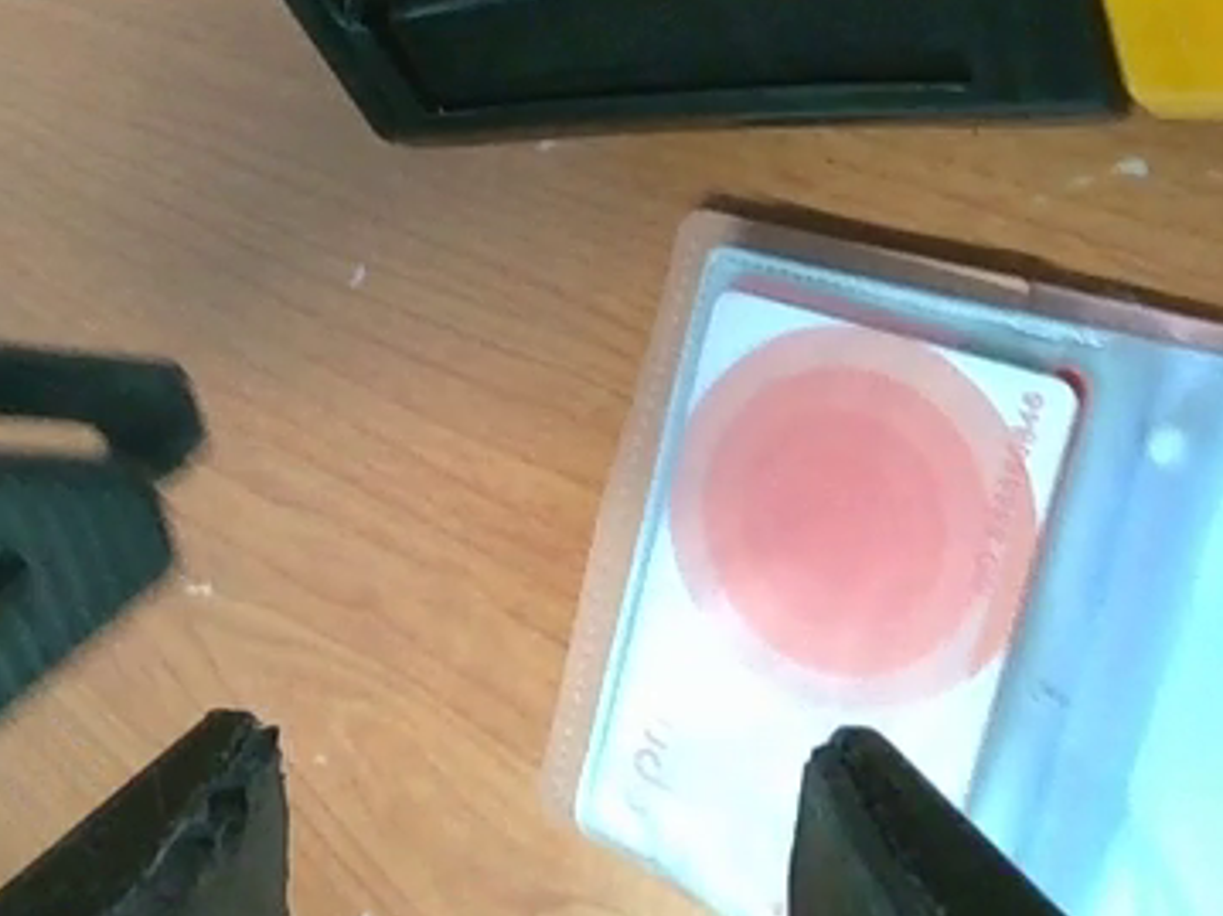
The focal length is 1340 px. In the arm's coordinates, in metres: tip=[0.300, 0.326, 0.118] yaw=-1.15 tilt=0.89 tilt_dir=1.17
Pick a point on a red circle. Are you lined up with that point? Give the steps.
Red circle: at (843, 458)
Spot straight below the gripper: (1043, 647)
Offset right in the image ≈ -0.025 m
Offset up in the image ≈ 0.024 m
Image right, in the arm's axes = (cos(yaw), sin(yaw)) = (cos(-1.15), sin(-1.15)) = (0.408, -0.913)
Image up, in the arm's axes = (-sin(yaw), cos(yaw)) = (0.913, 0.408)
Move = offset right × image right + offset up × image up = -0.025 × (0.408, -0.913) + 0.024 × (0.913, 0.408) = (0.012, 0.033) m
Goal = tip + move = (0.300, 0.326) + (0.012, 0.033) = (0.312, 0.359) m
Length of the move = √(0.012² + 0.033²) = 0.035 m
Lined up (within 0.02 m)? 0.035 ≥ 0.02, so no
